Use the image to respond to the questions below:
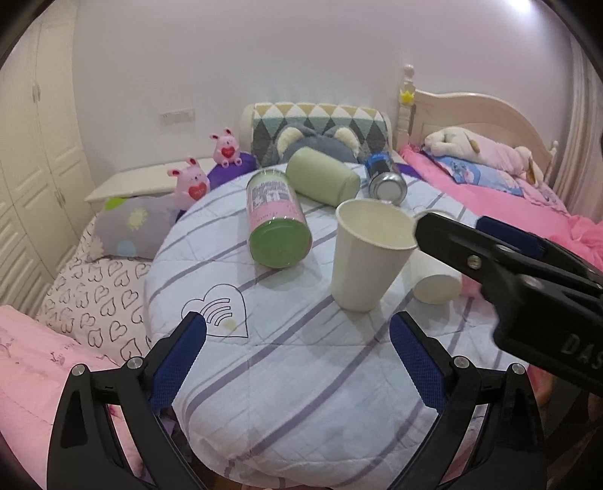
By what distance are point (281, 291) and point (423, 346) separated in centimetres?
16.3

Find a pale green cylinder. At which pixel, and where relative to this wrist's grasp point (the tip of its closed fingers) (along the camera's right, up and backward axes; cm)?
[320, 181], offset (3.6, 13.4, -20.5)

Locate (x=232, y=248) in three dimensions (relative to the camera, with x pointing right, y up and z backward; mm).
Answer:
(-78, -1, -274)

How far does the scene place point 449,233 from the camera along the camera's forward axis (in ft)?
0.267

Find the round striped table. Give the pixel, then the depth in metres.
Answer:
(302,377), 0.159 metres

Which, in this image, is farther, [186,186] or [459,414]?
[186,186]

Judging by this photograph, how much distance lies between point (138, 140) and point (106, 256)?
31.63 inches

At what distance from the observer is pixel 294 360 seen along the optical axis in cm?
17.1

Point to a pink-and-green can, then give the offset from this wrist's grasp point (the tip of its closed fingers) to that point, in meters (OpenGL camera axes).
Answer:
(277, 222), offset (-0.018, 0.058, -0.086)

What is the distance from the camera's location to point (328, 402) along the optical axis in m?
0.143

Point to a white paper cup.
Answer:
(368,256)

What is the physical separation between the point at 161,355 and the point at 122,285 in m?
0.935

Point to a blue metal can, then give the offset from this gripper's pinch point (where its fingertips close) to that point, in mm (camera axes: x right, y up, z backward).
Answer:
[386, 179], offset (141, 142, -203)

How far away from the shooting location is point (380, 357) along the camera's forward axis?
6.75 inches

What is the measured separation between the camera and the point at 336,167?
331mm

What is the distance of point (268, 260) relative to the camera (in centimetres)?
23.9

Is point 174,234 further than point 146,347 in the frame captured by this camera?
No

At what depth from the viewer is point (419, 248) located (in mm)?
98

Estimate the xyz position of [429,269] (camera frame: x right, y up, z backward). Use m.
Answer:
(0.125, -0.020, -0.193)

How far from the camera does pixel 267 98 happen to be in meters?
1.041

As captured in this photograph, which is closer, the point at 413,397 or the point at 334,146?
the point at 413,397

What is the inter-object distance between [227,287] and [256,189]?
122 mm
